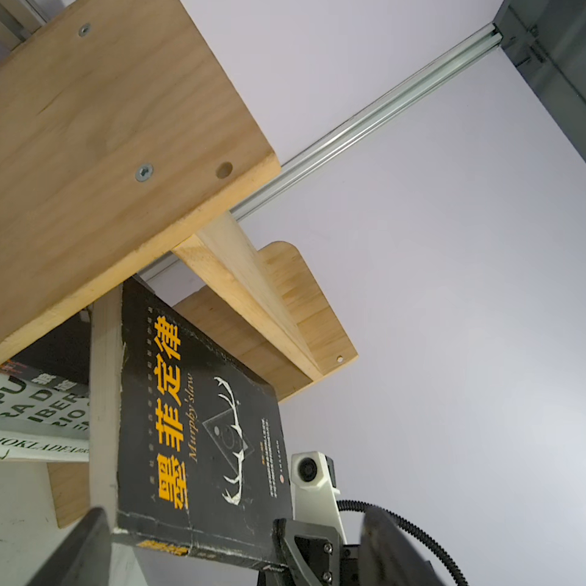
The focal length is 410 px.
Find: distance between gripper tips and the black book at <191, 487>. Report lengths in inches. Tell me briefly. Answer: Distance from the fingertips to the black book at <191, 487>: 6.3in.
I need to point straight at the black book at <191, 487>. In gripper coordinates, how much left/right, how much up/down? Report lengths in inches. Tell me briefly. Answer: Shift 1.0in left and 4.5in down.
